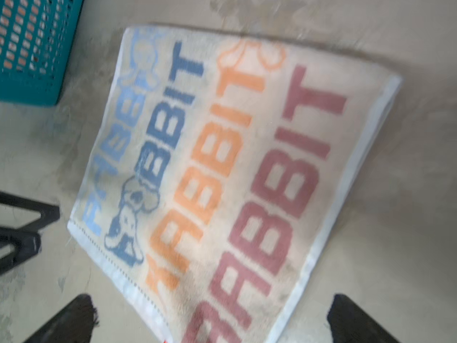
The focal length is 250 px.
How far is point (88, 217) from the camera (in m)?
0.29
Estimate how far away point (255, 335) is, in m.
0.17
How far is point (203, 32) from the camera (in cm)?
23.8
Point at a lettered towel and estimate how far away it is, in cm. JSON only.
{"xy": [240, 125], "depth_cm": 20.3}
